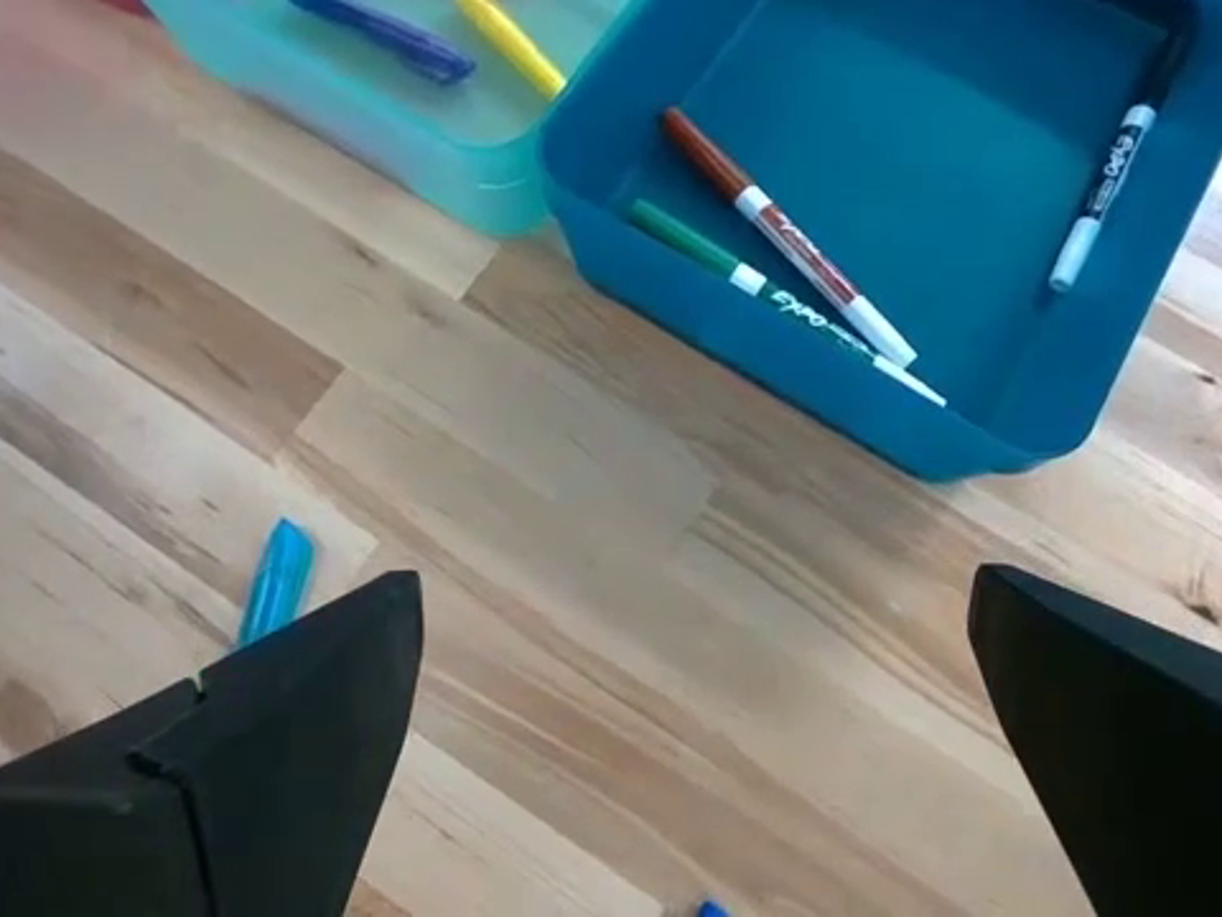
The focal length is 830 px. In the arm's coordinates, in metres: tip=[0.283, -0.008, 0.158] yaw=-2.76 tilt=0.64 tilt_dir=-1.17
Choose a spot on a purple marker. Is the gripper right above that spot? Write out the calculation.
Purple marker: pixel (426, 52)
Going straight down, the gripper lands at: (670, 654)
Error right in the picture ≈ -0.097 m
Error up in the picture ≈ 0.233 m
Picture right, in the arm's axes = (cos(yaw), sin(yaw)) = (cos(-2.76), sin(-2.76)) = (-0.928, -0.372)
Picture up, in the arm's axes = (-sin(yaw), cos(yaw)) = (0.372, -0.928)
Move = error right · picture right + error up · picture up = -0.097 · (-0.928, -0.372) + 0.233 · (0.372, -0.928) = (0.177, -0.180) m
Goal = tip + move = (0.283, -0.008) + (0.177, -0.180) = (0.460, -0.188) m
Distance to move = √(0.177² + (-0.180)²) = 0.252 m
Lined up (within 0.02 m)? 0.252 ≥ 0.02, so no
